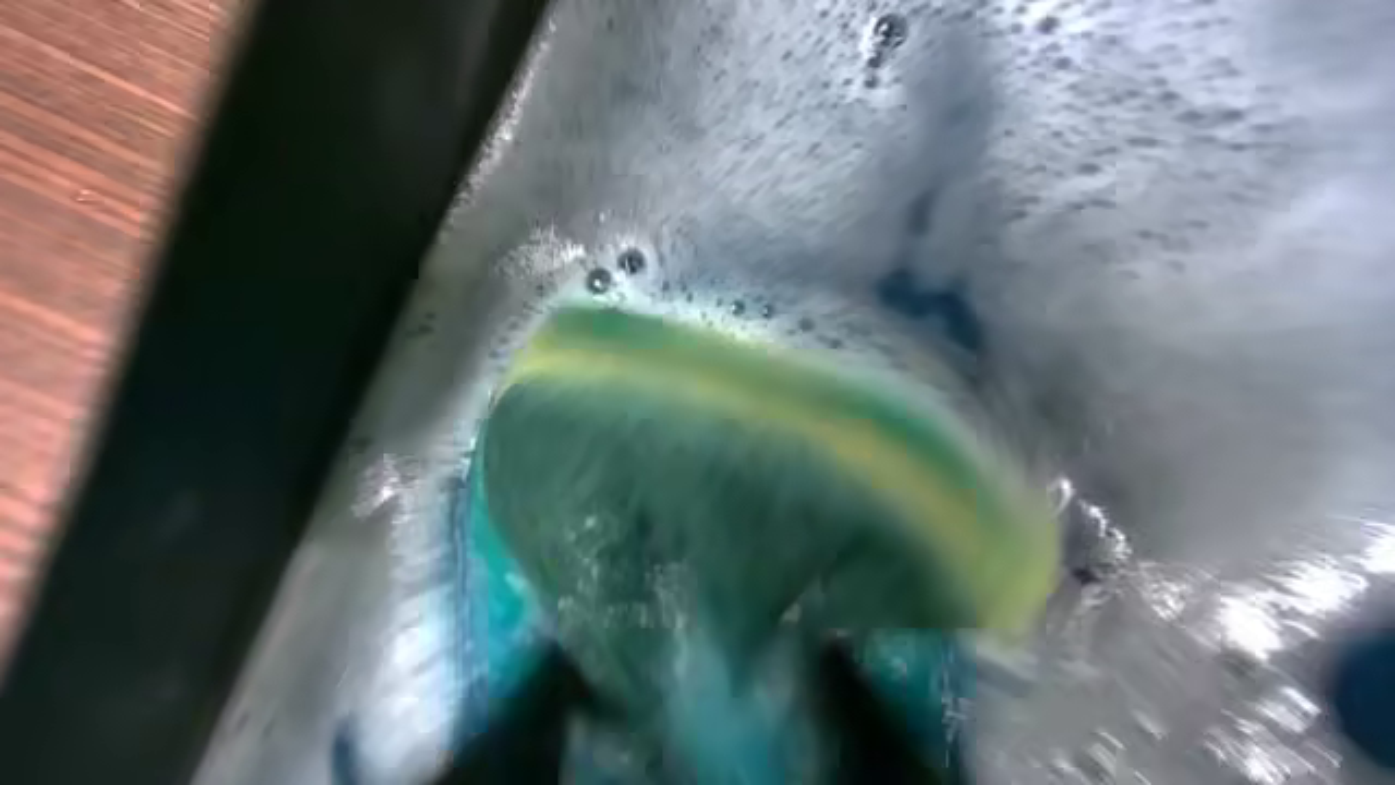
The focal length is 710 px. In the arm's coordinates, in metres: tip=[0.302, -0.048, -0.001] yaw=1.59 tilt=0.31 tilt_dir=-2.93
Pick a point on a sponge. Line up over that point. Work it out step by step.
Sponge: at (742, 480)
Spot straight below the gripper: (697, 607)
Gap right in the picture ≈ 0.006 m
Gap up in the picture ≈ 0.021 m
Picture right, in the arm's axes = (cos(yaw), sin(yaw)) = (cos(1.59), sin(1.59)) = (-0.019, 1.000)
Picture up, in the arm's axes = (-sin(yaw), cos(yaw)) = (-1.000, -0.019)
Move = gap right × picture right + gap up × picture up = 0.006 × (-0.019, 1.000) + 0.021 × (-1.000, -0.019) = (-0.021, 0.006) m
New position = tip + move = (0.302, -0.048) + (-0.021, 0.006) = (0.281, -0.042) m
Length of the move = √((-0.021)² + 0.006²) = 0.022 m
Lined up before moving (within 0.02 m)? 0.022 ≥ 0.02, so no
